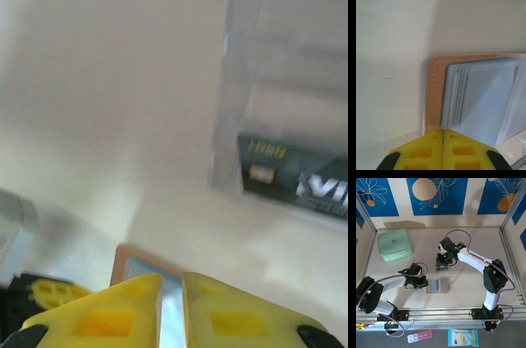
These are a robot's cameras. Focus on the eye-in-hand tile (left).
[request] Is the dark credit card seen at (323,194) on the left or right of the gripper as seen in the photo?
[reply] Right
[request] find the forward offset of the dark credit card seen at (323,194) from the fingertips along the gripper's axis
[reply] 60 millimetres
